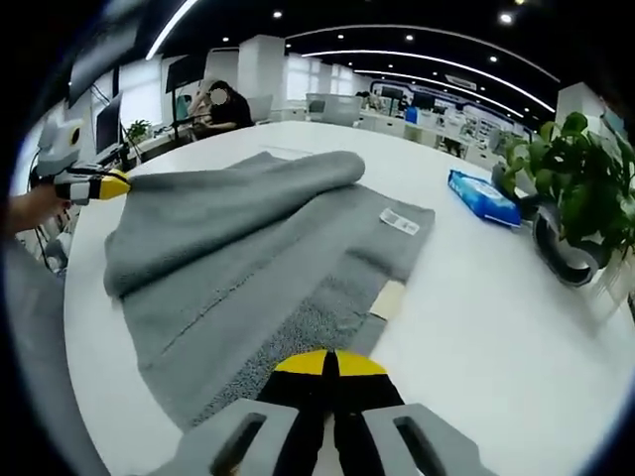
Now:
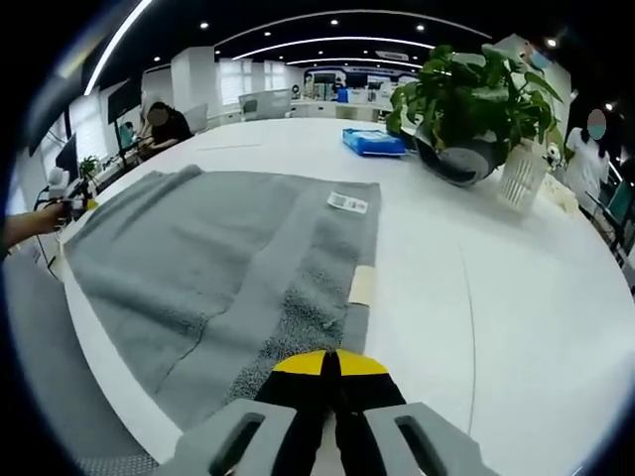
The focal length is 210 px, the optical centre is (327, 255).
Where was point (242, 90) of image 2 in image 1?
[308, 88]
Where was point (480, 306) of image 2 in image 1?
out of view
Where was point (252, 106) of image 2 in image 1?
[319, 107]
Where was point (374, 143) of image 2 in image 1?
[497, 206]
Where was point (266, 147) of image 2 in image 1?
hidden
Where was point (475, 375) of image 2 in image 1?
out of view
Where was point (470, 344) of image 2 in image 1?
out of view
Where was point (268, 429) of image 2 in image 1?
on the gripper
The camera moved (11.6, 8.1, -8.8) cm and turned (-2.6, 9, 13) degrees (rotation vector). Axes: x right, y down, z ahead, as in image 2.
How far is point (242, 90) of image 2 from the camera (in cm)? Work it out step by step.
Match in image 1: (308, 88)
Lens distortion: too large to triangulate
Depth ≈ 393.6 cm
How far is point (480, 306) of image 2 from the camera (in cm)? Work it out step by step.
Match in image 1: out of view, so can't triangulate
Depth ≈ 14.0 cm
